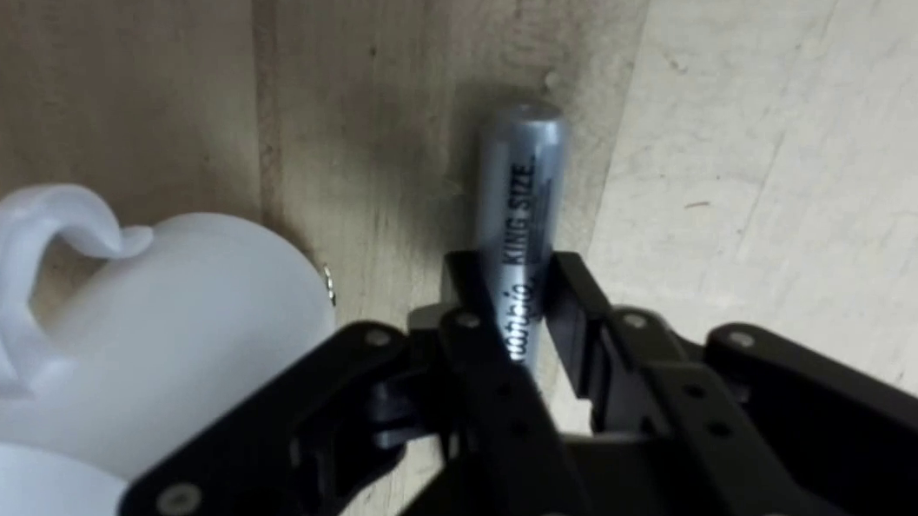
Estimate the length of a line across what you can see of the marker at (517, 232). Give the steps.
Physical size ≈ 1.9 cm
Edges: (475, 228), (552, 237)
Size in the image = √((552 - 475)² + (237 - 228)²) = 78 px
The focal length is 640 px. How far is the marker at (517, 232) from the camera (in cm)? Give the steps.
Depth = focal length · physical size / size in the image = 640 · 1.9 / 78 = 15.6 cm
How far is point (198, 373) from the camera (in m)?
0.12
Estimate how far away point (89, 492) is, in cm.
10.4
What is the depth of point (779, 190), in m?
0.17
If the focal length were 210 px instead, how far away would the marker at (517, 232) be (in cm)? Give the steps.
Depth = focal length · physical size / size in the image = 210 · 1.9 / 78 = 5.1 cm
